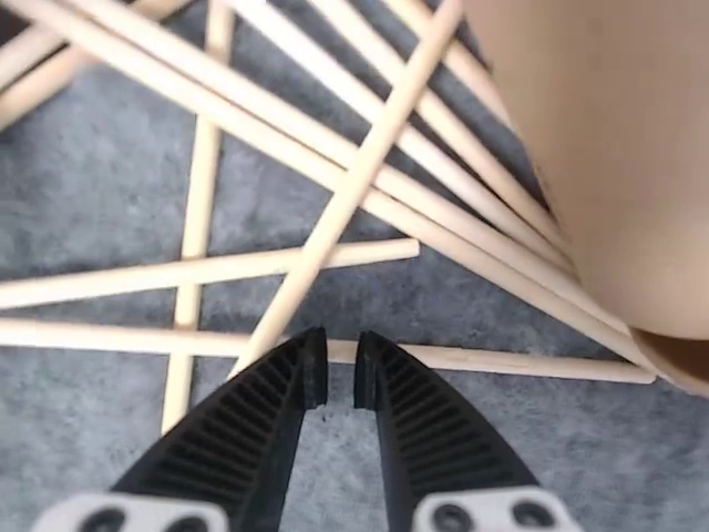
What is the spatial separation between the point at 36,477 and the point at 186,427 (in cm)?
7.0

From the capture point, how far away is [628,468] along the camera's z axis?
0.146 metres

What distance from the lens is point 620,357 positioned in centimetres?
13.9

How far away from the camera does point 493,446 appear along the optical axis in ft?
0.290

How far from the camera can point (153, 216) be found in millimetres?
119

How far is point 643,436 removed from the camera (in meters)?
0.145

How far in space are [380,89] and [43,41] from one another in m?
0.074

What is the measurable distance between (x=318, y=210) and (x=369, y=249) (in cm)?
1.6

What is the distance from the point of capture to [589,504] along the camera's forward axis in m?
0.147

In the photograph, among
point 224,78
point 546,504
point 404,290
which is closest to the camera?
point 546,504

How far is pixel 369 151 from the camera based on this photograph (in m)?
0.114

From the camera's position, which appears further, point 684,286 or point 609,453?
point 609,453

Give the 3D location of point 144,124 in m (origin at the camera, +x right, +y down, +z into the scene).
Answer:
(-0.051, -0.033, 0.115)

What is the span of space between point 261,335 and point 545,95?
8.0 cm

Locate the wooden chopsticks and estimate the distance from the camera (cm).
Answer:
[334,212], 11.5 cm

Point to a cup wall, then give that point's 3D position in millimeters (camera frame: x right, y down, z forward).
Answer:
(598,155), at (38, -18, 83)

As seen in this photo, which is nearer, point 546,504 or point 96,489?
point 546,504

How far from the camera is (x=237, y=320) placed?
12.6 cm

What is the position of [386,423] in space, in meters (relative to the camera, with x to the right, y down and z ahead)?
(0.004, 0.030, 0.095)
